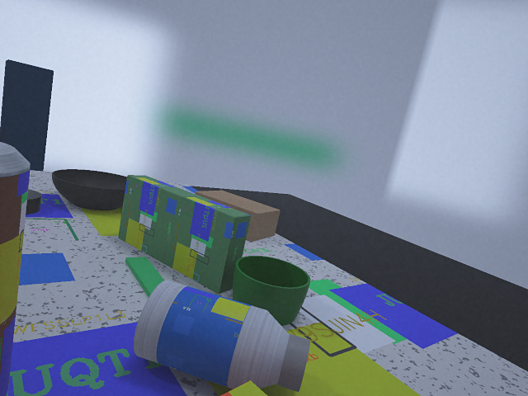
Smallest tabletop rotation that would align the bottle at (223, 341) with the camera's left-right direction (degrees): 11
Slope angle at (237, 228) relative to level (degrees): 89
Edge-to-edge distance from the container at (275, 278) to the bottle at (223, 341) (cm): 5
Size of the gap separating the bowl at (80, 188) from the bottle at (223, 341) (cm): 28
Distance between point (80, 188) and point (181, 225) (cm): 20
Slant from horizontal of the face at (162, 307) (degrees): 41
